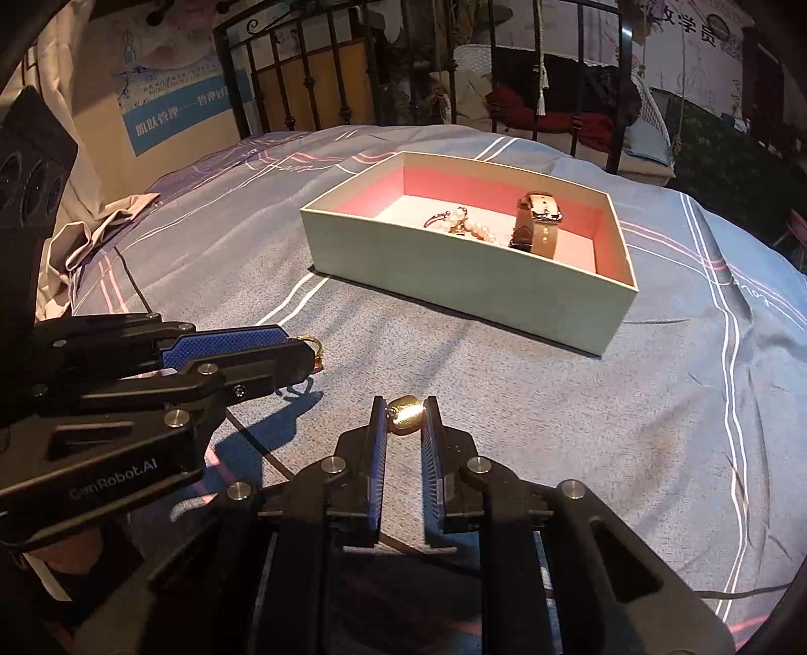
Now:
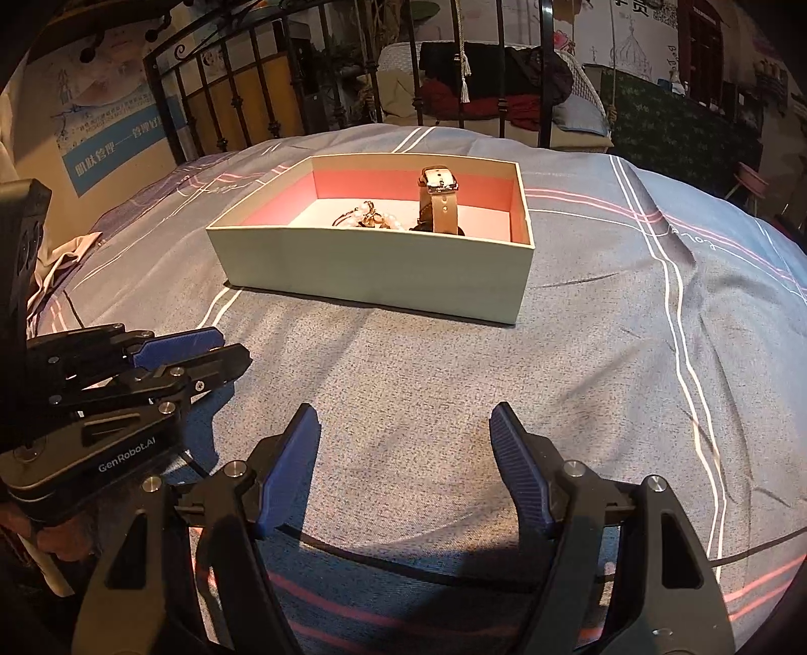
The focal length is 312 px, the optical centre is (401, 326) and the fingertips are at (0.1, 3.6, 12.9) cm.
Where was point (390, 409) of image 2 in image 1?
[490, 426]
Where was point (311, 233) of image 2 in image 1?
[411, 233]
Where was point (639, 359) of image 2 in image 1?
[700, 406]
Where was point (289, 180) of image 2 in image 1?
[381, 172]
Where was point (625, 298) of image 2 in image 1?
[693, 345]
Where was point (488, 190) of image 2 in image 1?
[577, 216]
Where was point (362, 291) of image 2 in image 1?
[461, 301]
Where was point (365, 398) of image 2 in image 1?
[467, 412]
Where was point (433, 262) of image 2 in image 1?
[535, 286]
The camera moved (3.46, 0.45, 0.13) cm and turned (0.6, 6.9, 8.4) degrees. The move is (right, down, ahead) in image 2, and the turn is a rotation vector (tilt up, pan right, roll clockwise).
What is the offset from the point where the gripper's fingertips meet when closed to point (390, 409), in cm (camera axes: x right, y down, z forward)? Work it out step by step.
Same point in image 1: (490, 426)
Lens distortion: too large to triangulate
Depth by eye ≈ 13.1 cm
Right of the camera = (x - centre x) * depth / focal length = (390 - 401) * 13.1 / 312 = -0.5 cm
Down from the camera = (y - centre y) * depth / focal length = (409 - 326) * 13.1 / 312 = 3.5 cm
Offset = (right, down, depth) - fingertips = (-0.5, 3.5, 13.1) - (0.1, 3.6, 12.9) = (-0.6, -0.1, 0.2) cm
Would closing now pinch that exact spot? yes
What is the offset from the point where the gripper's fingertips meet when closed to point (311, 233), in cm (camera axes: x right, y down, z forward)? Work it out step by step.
Same point in image 1: (411, 233)
Lens distortion: too large to triangulate
Depth by eye ≈ 15.3 cm
Right of the camera ≈ -4.7 cm
Down from the camera ≈ -4.9 cm
Offset = (right, down, depth) - fingertips = (-4.7, -4.9, 15.3) - (0.1, 3.6, 12.9) = (-4.8, -8.5, 2.4) cm
Would closing now pinch that exact spot? no
